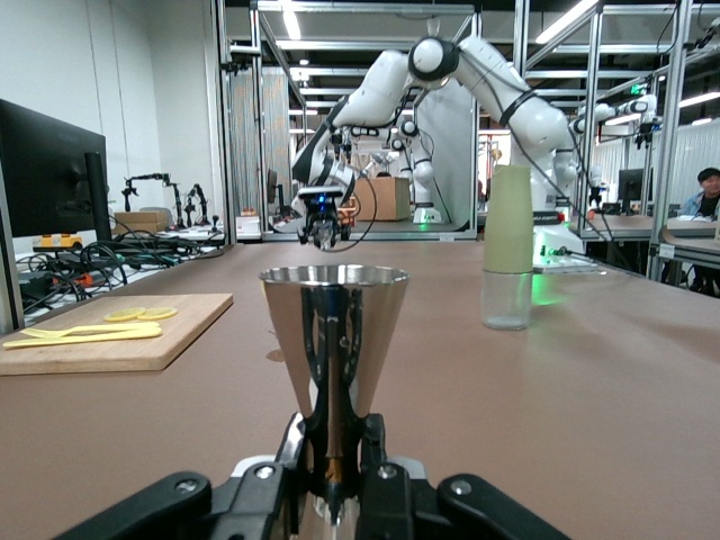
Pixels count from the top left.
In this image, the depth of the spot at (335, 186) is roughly 1133 mm.
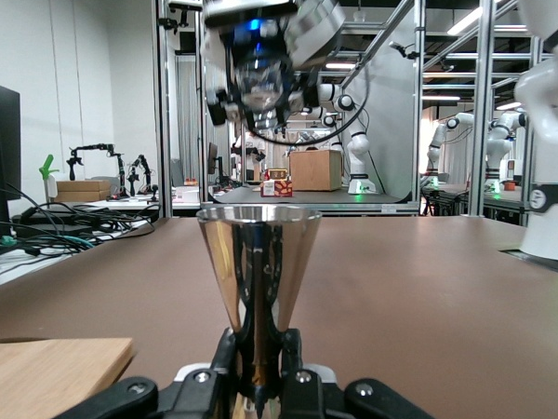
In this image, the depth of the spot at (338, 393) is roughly 116 mm.
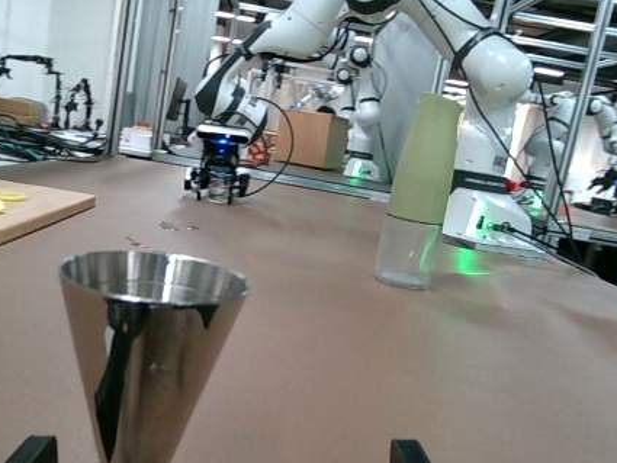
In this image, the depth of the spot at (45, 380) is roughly 300 mm.
